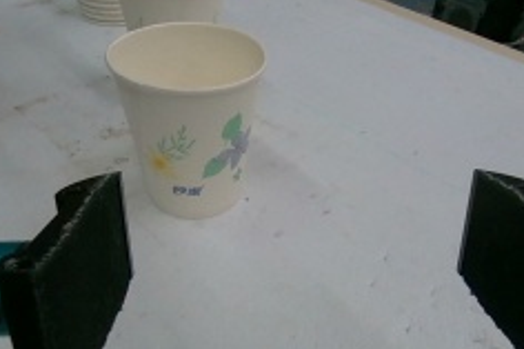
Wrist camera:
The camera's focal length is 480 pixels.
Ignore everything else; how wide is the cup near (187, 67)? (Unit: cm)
5.8 centimetres or so.
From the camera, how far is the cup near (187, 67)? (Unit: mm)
I'd say 252 millimetres.
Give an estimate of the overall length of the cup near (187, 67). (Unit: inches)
3.8 inches end to end.
